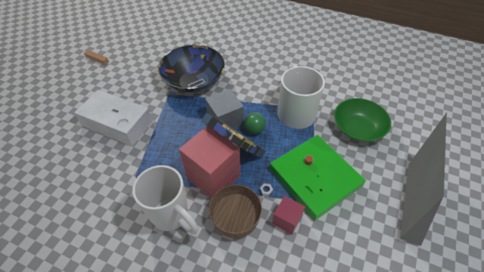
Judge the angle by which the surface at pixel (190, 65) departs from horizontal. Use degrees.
38°

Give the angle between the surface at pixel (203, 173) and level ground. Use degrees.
89°

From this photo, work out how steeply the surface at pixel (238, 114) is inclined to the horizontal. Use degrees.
90°

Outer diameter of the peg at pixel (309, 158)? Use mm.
14 millimetres

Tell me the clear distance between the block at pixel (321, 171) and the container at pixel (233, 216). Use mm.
60 millimetres

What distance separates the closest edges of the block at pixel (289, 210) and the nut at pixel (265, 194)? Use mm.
27 millimetres

